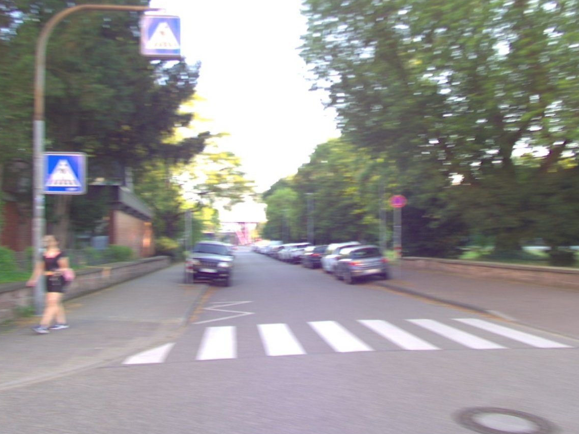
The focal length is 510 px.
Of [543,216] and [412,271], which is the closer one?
[543,216]

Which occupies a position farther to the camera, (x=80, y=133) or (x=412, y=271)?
(x=412, y=271)

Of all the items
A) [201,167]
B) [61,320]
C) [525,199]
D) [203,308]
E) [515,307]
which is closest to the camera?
[61,320]

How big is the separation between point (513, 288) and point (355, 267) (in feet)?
21.7

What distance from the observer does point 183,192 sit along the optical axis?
43.0 meters

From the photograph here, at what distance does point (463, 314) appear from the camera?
10999 millimetres

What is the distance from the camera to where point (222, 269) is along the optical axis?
19.3 m

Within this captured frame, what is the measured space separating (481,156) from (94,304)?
61.6 ft

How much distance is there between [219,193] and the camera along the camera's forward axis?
158 ft

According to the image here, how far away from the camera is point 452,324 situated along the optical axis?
9518mm

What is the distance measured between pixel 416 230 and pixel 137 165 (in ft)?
56.9

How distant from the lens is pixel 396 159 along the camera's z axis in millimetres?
23003

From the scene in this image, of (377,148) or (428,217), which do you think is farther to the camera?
(428,217)

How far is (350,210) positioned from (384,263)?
31.6 meters

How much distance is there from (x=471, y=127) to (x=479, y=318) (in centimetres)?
1040

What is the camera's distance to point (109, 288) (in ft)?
53.5

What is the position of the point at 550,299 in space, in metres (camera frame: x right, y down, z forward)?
(6.10, 1.88, 11.96)

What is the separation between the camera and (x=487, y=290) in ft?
47.9

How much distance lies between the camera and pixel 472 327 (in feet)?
30.2

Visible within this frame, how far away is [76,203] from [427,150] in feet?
43.7

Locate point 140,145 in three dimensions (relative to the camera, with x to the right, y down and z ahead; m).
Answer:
(-6.53, -3.02, 21.95)

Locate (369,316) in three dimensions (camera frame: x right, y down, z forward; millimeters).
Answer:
(1670, 2041, 10587)

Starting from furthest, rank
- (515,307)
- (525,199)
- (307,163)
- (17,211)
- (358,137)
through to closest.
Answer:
1. (307,163)
2. (358,137)
3. (525,199)
4. (17,211)
5. (515,307)
